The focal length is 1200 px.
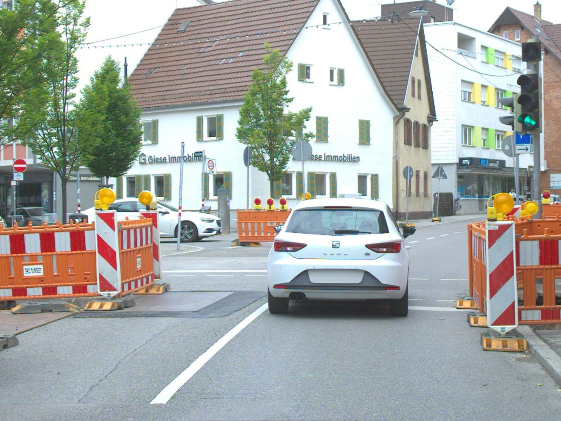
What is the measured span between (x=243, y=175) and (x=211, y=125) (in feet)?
9.63

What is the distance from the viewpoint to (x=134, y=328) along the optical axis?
13378 mm

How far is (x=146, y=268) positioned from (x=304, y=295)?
3.36m

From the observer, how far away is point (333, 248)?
13.9 metres

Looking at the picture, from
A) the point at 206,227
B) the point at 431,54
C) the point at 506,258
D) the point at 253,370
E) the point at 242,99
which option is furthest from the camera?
the point at 431,54

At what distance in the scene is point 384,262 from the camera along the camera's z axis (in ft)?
45.5

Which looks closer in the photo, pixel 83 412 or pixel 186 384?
pixel 83 412

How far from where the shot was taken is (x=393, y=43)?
66.2 metres

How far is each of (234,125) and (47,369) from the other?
42.0 meters

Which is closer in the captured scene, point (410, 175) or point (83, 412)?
point (83, 412)

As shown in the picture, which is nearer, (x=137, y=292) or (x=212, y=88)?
(x=137, y=292)

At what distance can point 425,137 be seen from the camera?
66.1 metres

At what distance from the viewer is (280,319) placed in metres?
14.5

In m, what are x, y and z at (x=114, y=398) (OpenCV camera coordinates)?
(-1.25, 1.40, 9.03)

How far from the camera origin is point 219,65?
55323 millimetres

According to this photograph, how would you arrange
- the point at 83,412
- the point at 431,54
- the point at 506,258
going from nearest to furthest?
the point at 83,412 < the point at 506,258 < the point at 431,54

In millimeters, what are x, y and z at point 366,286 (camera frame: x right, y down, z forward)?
(977, 859, 13692)

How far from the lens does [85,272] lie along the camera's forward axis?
17.6m

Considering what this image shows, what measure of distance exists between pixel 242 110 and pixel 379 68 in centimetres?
807

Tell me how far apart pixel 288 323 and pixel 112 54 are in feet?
149

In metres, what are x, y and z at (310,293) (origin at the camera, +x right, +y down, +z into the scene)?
(0.34, 0.95, 13.82)

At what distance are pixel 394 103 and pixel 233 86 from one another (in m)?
8.49

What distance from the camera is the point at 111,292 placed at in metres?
15.5
